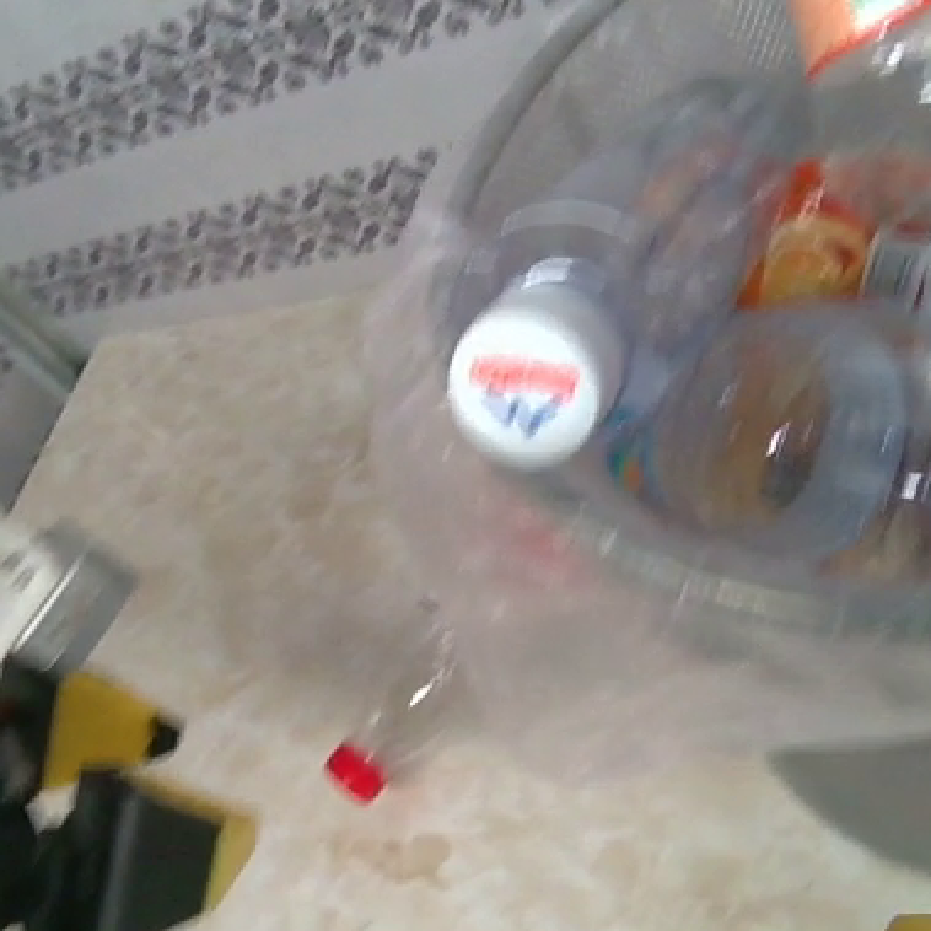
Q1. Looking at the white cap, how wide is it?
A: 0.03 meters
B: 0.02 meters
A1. A

